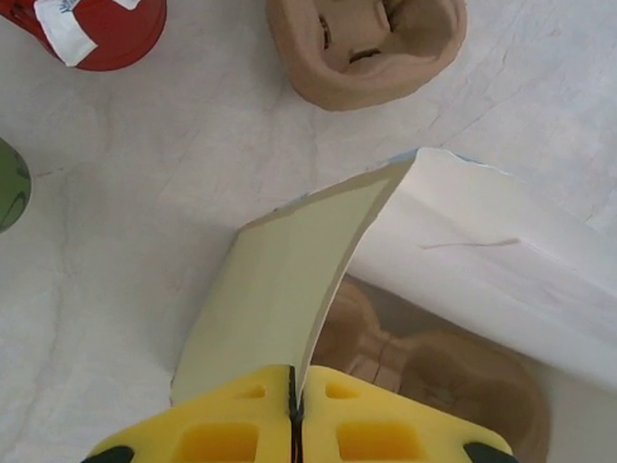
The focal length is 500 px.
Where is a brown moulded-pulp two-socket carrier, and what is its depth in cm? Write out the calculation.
Position in the image: (367, 14)
Edge pixels: (266, 5), (464, 5)
Apparent size = 464 - 266 = 198 px
Physical size ≈ 11.5 cm
Distance from the camera = focal length × physical size / apparent size = 500 × 11.5 / 198 = 29.0 cm
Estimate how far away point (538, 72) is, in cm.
39.0
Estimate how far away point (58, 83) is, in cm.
33.0
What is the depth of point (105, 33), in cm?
28.0
